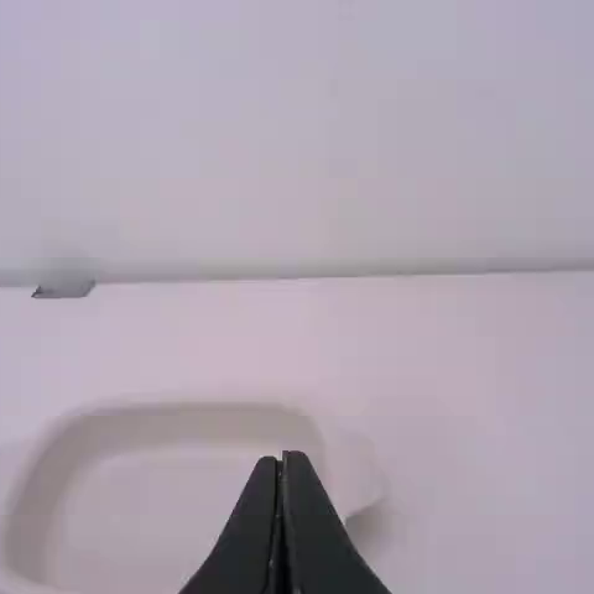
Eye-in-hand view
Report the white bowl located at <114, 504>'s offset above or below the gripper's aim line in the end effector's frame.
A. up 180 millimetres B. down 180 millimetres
B
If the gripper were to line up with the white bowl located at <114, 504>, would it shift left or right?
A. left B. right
A
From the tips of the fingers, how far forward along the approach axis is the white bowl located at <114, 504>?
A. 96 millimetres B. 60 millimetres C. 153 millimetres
C
